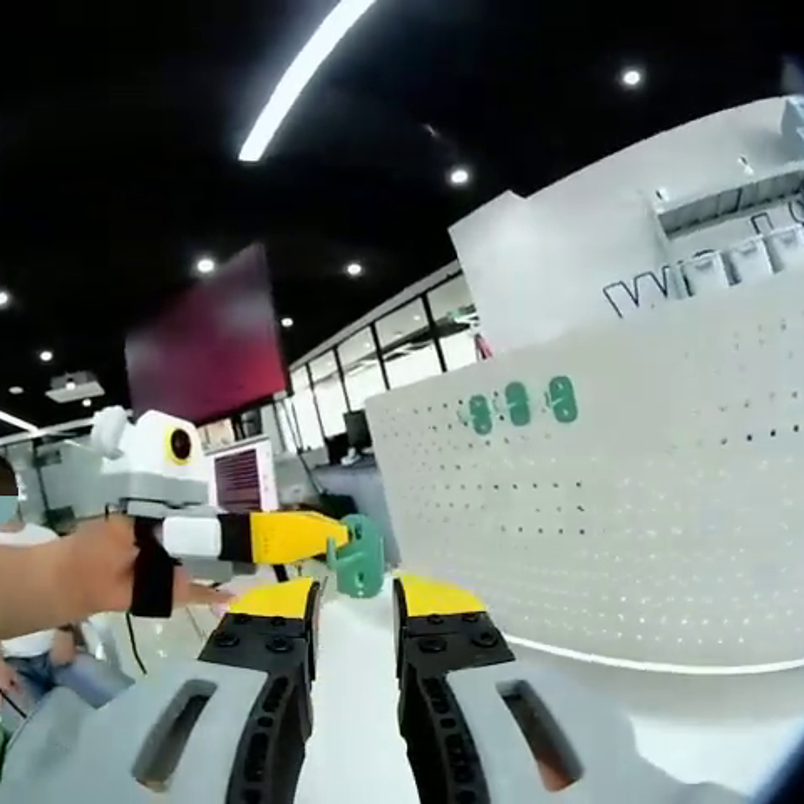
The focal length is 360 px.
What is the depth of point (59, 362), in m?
3.53
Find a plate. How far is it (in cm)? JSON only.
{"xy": [652, 486], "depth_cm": 22.5}
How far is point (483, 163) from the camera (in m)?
2.35
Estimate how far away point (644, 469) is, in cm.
23.1
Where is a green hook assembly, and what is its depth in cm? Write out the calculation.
Location: (360, 560)
Opposite edges: (327, 556), (386, 556)
Size in pixels = 386 − 327 = 59 px
True size ≈ 2.9 cm
Depth = focal length × true size ÷ size in pixels = 360 × 2.9 ÷ 59 = 17.7 cm
